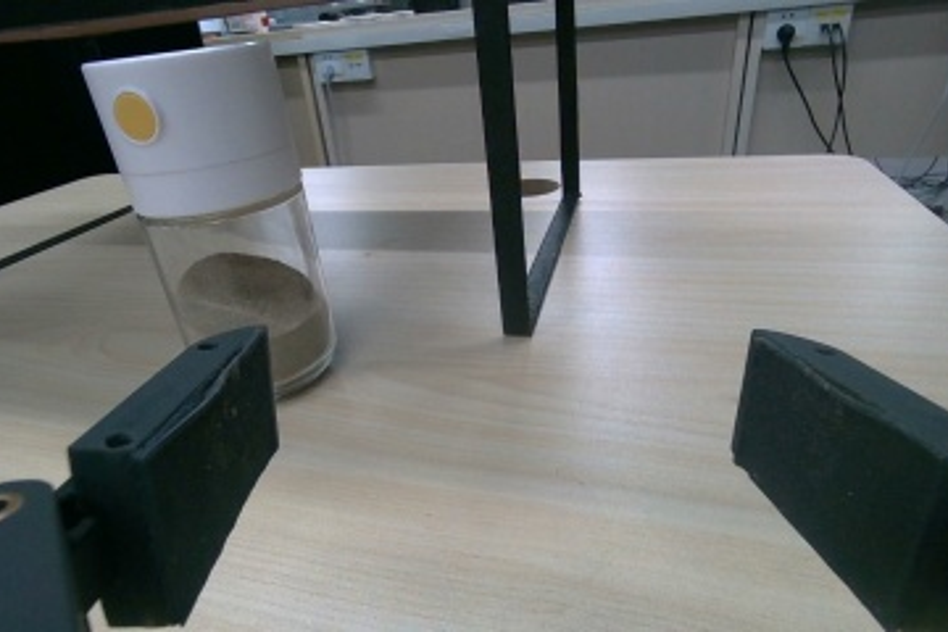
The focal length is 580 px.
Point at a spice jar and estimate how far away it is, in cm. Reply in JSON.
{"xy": [214, 209], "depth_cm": 23.8}
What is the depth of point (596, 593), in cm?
17.6
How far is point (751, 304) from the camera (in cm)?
32.6
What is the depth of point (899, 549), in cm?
6.5
